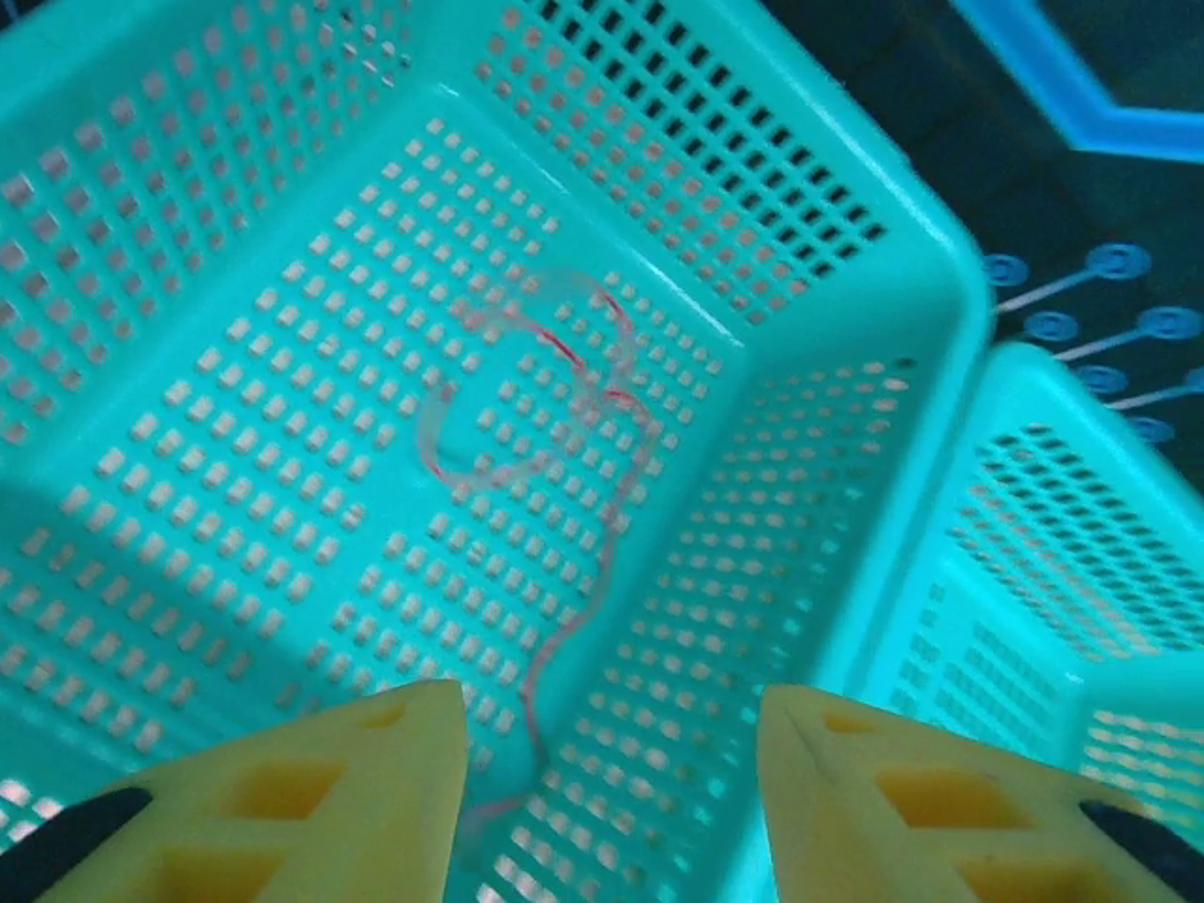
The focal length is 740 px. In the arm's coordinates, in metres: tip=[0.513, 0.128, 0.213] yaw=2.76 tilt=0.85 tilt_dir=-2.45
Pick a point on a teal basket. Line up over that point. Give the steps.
Teal basket: at (1046, 644)
Going straight down, the gripper lands at: (359, 663)
Error right in the picture ≈ 0.360 m
Error up in the picture ≈ 0.004 m
Picture right, in the arm's axes = (cos(yaw), sin(yaw)) = (cos(2.76), sin(2.76)) = (-0.928, 0.372)
Picture up, in the arm's axes = (-sin(yaw), cos(yaw)) = (-0.372, -0.928)
Move = error right · picture right + error up · picture up = 0.360 · (-0.928, 0.372) + 0.004 · (-0.372, -0.928) = (-0.336, 0.130) m
Target = tip + move = (0.513, 0.128) + (-0.336, 0.130) = (0.177, 0.258) m
Distance to move = √((-0.336)² + 0.130²) = 0.360 m
Lined up before moving (within 0.02 m)? 0.360 ≥ 0.02, so no
